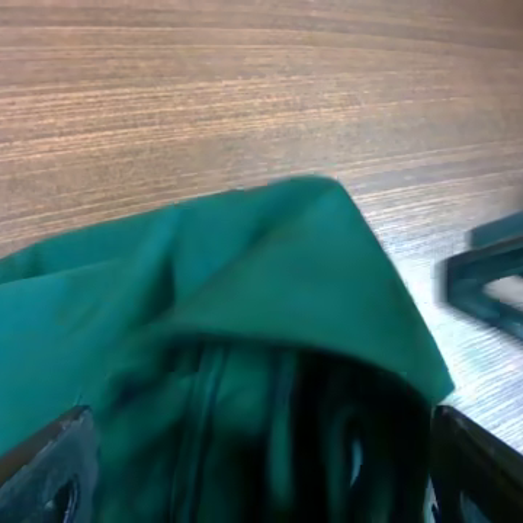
Q1. My fingers vs the green garment @ (211, 317): how far apart, left to right? Roughly is fine. Tell me briefly.
A1. Something like 3 cm left.

